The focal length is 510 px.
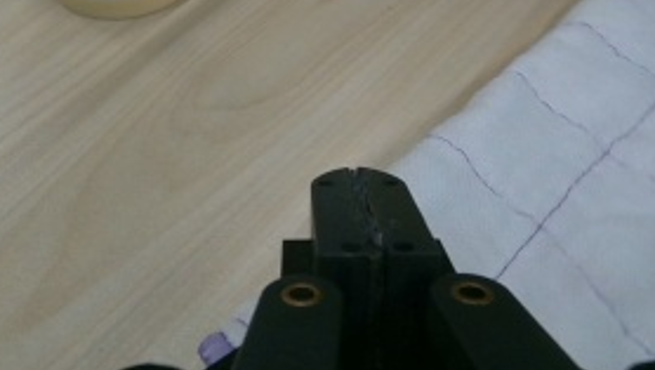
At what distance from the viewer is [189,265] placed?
15.1 centimetres

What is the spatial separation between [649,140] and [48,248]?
7.67 inches

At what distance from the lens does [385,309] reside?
0.080m

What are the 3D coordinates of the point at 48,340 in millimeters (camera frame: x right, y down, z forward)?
(-77, 43, 139)

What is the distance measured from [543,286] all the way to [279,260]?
73mm

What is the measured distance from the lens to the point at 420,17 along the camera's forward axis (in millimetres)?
205

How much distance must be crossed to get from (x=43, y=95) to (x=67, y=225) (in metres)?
0.055

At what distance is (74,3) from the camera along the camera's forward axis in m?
0.193

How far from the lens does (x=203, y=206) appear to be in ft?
0.528

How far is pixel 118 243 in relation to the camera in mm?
154

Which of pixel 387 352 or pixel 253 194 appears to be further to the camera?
pixel 253 194

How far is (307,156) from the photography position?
0.172m

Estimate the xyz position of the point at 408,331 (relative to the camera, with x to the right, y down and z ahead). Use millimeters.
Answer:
(13, 23, 80)

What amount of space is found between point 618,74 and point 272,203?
131 mm

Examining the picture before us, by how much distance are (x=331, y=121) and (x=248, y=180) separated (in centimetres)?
3.6

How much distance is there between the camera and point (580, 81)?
0.180 meters

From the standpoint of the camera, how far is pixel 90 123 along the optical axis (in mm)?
174

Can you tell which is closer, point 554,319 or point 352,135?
point 554,319

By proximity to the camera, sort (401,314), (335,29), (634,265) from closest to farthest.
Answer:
1. (401,314)
2. (634,265)
3. (335,29)

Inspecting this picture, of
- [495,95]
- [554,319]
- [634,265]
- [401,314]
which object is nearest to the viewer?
[401,314]

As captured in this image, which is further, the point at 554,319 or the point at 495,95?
the point at 495,95

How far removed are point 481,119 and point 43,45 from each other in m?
0.163

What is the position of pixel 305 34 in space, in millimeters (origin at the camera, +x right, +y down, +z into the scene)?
(-9, -59, 198)
